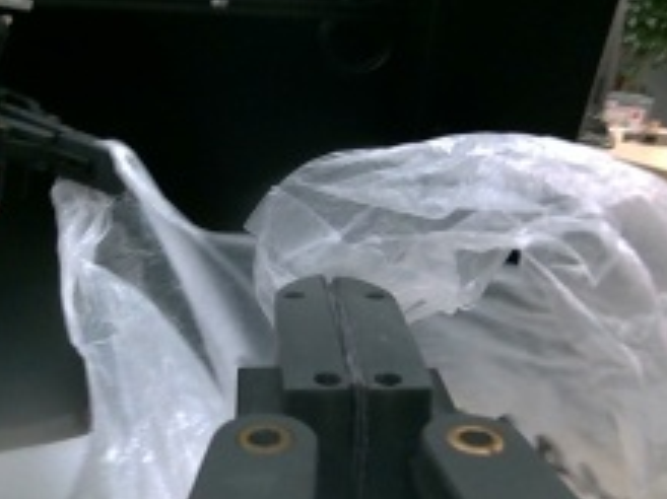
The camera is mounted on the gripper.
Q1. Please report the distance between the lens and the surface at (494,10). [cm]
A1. 147.4 cm

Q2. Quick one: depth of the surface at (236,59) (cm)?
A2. 142.7 cm

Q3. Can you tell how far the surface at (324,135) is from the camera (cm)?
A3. 161.6 cm

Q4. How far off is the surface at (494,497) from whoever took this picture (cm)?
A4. 6.1 cm

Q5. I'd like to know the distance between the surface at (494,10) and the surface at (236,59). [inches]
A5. 22.0 in

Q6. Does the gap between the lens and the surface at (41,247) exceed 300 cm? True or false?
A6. false

